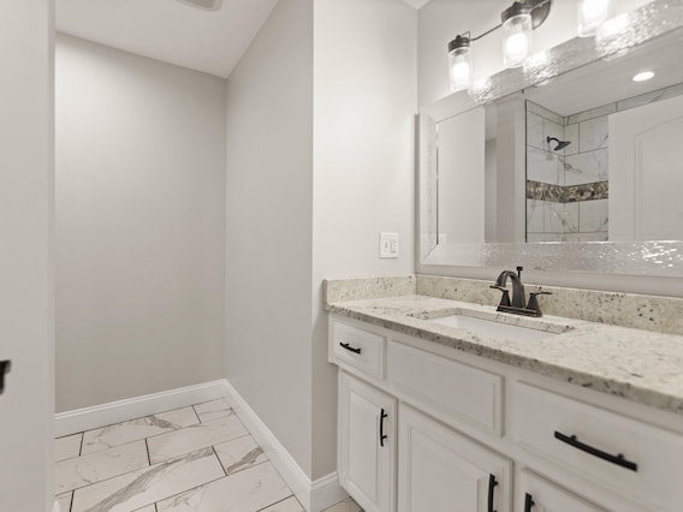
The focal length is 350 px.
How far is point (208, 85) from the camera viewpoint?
267cm

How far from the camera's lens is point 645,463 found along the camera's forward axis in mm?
618

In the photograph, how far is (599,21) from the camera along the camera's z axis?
1144mm

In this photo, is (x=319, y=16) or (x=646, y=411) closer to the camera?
(x=646, y=411)

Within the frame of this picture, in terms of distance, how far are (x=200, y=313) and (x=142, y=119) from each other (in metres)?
1.40

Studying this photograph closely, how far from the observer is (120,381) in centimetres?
239

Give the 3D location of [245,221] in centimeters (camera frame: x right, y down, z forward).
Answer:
(-62, -22, 233)

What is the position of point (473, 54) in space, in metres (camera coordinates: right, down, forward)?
(0.61, -0.94, 1.61)

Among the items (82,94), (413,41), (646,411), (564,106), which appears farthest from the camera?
(82,94)

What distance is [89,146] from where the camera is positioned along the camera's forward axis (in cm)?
228

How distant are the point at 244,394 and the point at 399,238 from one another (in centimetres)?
150

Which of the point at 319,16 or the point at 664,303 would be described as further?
the point at 319,16

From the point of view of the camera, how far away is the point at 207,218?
2.68 meters

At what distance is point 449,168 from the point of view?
1.75m

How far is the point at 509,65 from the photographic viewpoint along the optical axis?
1420 mm

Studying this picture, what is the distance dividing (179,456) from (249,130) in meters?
1.96

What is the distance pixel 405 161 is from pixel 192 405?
2.27 metres

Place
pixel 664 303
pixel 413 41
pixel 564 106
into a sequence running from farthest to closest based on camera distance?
pixel 413 41
pixel 564 106
pixel 664 303

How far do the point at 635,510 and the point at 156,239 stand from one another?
2.68m

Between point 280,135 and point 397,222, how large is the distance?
76cm

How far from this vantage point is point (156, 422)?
7.78 ft

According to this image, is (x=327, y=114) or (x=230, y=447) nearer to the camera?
(x=327, y=114)

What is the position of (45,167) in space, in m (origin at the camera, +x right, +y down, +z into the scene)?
(-0.96, -0.29, 1.18)
